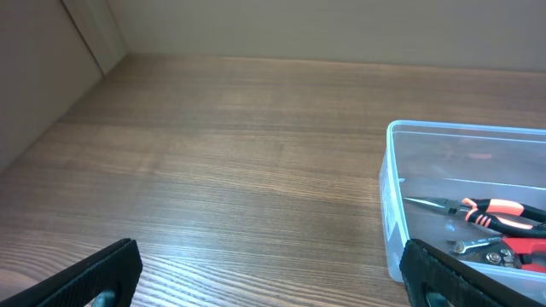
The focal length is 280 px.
The black-and-orange handle located at column 491, row 205 sideways from the fingers: how far in cm? Roughly is fine.
29 cm right.
how much further does the gripper need to advance to be level with the black-and-orange handle located at column 491, row 205
Measure in cm. Roughly is fine.
23 cm.
